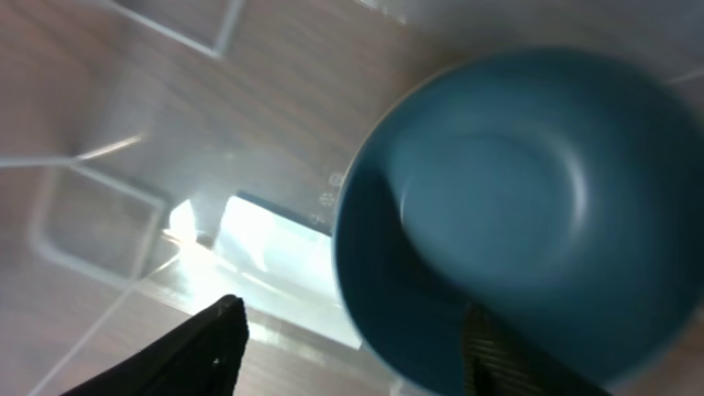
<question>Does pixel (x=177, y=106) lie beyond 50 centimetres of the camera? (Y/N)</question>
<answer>N</answer>
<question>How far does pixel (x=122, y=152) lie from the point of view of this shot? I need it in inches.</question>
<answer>Looks like 9 inches.</answer>
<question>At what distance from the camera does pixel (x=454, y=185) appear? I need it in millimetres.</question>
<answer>Maybe 208 millimetres.</answer>
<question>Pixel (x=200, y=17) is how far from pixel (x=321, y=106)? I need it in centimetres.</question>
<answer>Somewhere around 9 centimetres.</answer>
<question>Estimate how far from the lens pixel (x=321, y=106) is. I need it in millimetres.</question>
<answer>I'd estimate 226 millimetres.</answer>
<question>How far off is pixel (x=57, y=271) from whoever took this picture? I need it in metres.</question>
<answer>0.25 metres, roughly.</answer>
